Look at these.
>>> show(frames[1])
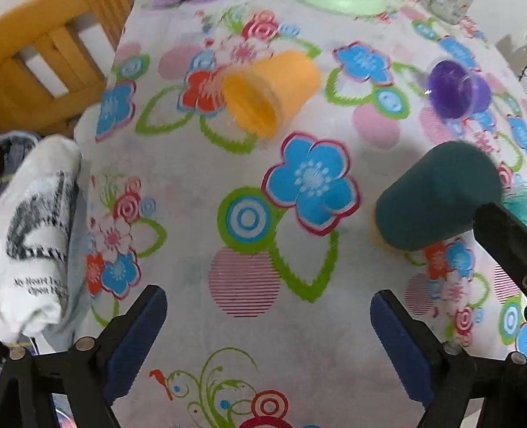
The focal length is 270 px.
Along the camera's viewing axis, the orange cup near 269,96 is 18 cm out.
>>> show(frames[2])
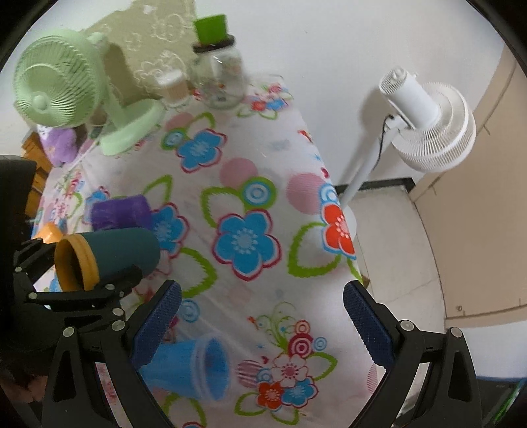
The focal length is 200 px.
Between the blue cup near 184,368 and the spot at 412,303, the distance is 120 cm.
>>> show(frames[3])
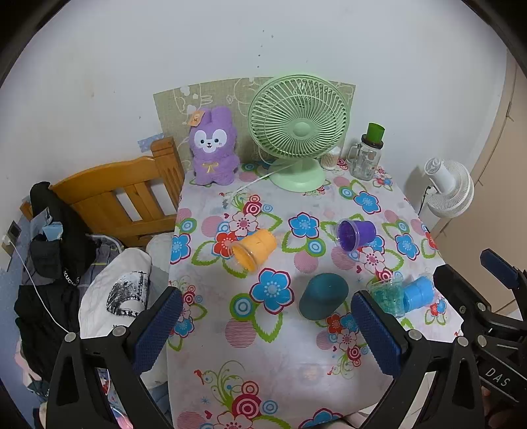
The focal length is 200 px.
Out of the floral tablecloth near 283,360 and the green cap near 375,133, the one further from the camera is the green cap.
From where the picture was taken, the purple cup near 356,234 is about 39 cm away.
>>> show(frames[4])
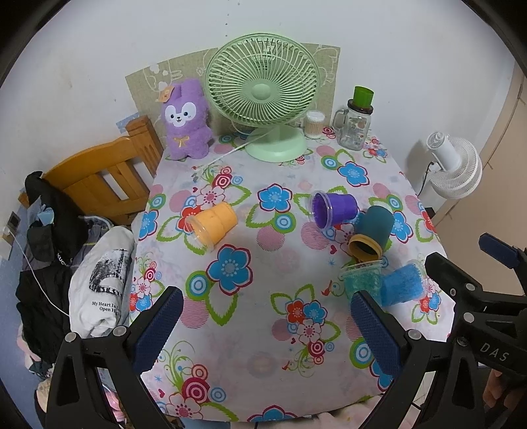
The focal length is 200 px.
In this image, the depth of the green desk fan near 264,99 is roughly 31 cm.
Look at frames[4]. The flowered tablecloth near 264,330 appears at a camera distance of 30 cm.
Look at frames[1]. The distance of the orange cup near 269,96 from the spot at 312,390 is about 23 cm.
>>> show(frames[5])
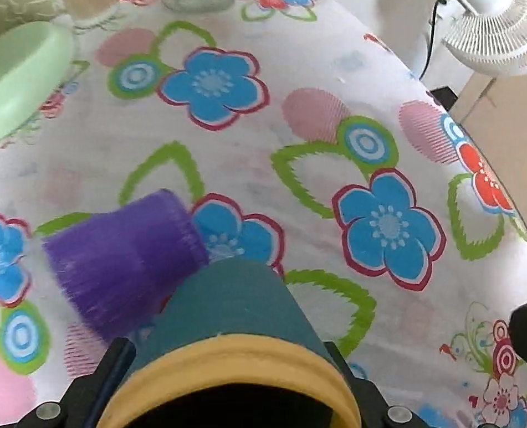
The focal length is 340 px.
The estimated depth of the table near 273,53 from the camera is 28 cm.
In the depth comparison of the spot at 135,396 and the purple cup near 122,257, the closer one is the spot at 135,396.
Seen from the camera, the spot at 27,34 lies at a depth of 26 cm.
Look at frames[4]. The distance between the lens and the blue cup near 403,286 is 27 cm.
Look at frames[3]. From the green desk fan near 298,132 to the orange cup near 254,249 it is 25 cm.
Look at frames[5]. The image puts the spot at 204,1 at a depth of 28 cm.
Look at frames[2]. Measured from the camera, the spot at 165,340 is 20 cm away.
